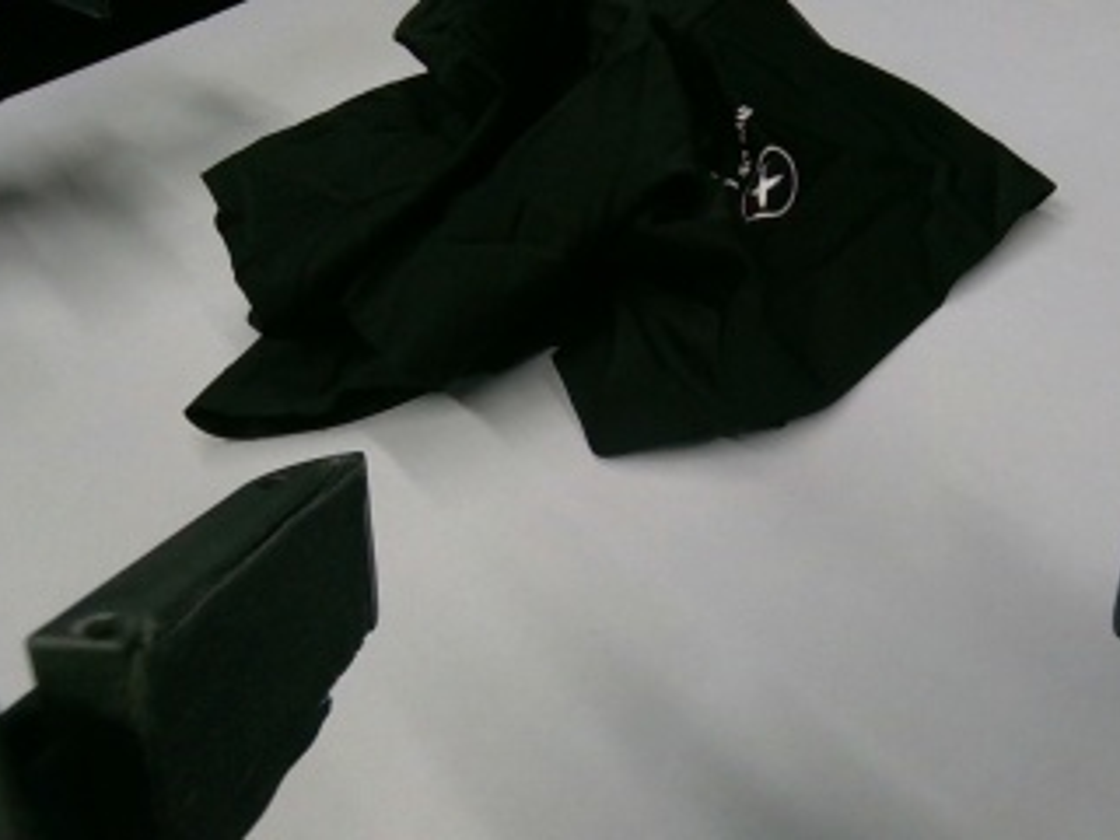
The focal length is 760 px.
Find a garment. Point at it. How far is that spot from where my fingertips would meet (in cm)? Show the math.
Where the fingertips would meet: pixel (727, 464), depth ≈ 11.2 cm
Garment: pixel (628, 225), depth ≈ 19.3 cm
Ahead = object depth − fingertip depth = 19.3 − 11.2 = 8.1 cm
Right of the fingertips ≈ -1.9 cm
Down from the fingertips ≈ -5.6 cm
Distance = √(ahead² + right² + down²) = √(8.1² + (-1.9)² + (-5.6)²) = 10.0 cm
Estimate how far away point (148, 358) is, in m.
0.255
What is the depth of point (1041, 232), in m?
0.224
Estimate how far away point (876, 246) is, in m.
0.218
